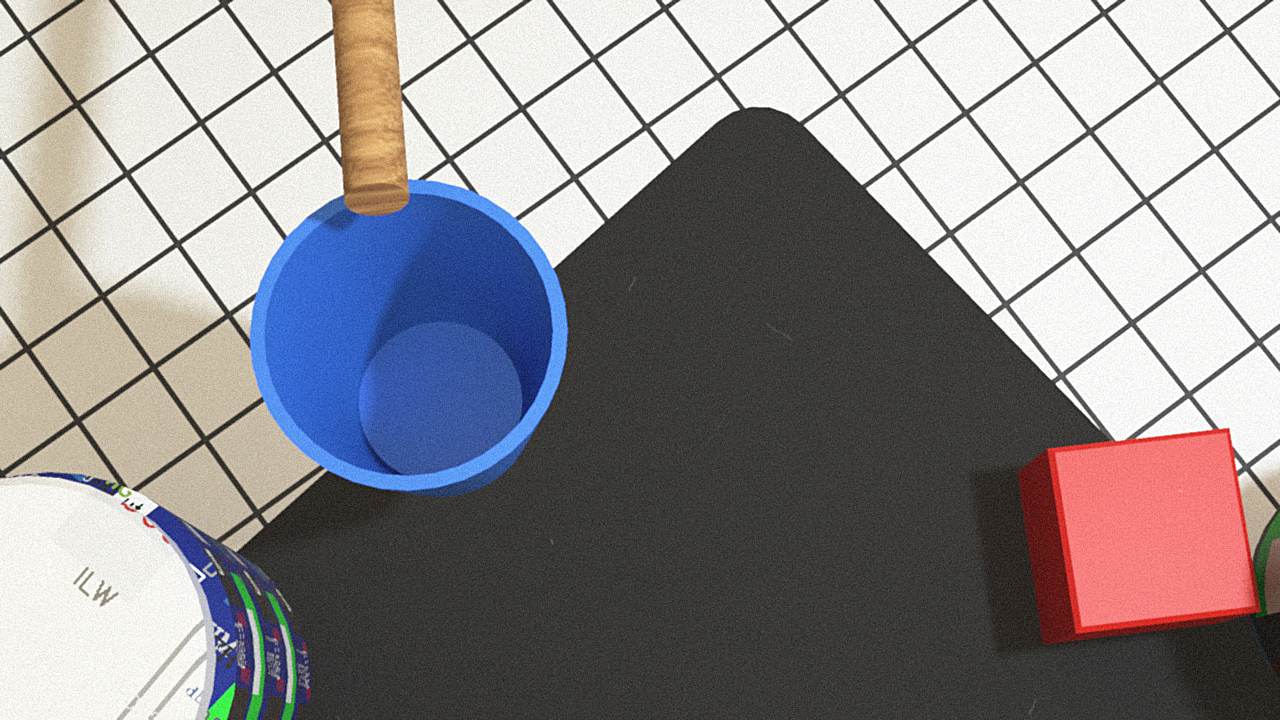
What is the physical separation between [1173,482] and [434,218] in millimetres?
209

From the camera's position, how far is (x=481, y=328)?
0.552 metres

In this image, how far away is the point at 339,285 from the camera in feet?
1.652

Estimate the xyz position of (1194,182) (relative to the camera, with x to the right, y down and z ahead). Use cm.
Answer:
(15.7, -5.0, 63.8)

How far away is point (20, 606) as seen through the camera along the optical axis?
467 millimetres

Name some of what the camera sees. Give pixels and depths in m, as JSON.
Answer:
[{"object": "cup", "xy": [410, 340], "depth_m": 0.554}]

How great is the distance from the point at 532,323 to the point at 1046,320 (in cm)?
18.8

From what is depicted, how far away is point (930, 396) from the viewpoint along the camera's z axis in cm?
62.5

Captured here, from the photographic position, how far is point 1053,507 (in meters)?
0.578

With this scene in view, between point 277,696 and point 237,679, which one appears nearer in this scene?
point 237,679

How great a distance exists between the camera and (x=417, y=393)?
55.2cm

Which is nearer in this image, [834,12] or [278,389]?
[278,389]

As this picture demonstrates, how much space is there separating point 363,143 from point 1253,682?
302mm

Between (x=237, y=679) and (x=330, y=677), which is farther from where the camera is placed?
(x=330, y=677)

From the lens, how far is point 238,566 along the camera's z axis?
0.542m

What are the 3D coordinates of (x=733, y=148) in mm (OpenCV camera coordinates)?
(26, -60, 638)

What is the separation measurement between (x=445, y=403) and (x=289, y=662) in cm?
7.8

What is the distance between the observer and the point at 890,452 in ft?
2.042
